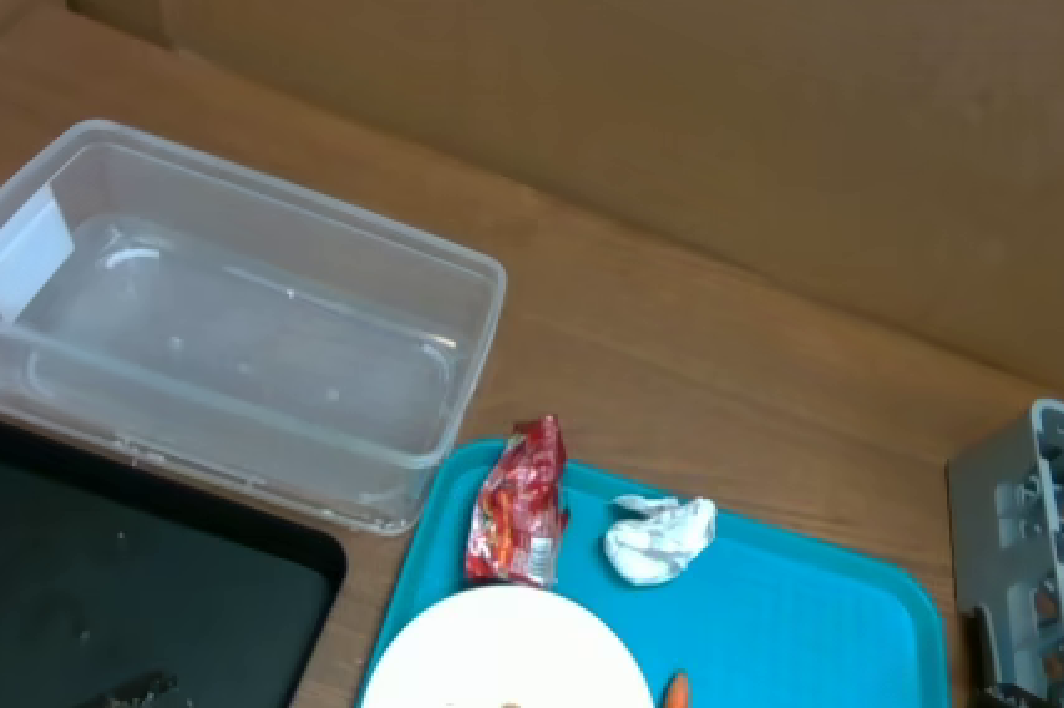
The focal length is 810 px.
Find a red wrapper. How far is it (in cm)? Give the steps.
Location: (519, 517)
Opposite edges: (512, 580), (524, 425)
Size in the image = sqrt((524 - 512)^2 + (580 - 425)^2) = 155 px
True size ≈ 11.1 cm
Distance = focal length * true size / size in the image = 810 * 11.1 / 155 = 58.0 cm
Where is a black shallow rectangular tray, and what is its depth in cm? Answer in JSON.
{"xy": [21, 574], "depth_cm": 47.7}
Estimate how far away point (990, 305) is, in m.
0.79
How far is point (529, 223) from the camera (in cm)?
76.9
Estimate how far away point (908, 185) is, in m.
0.71
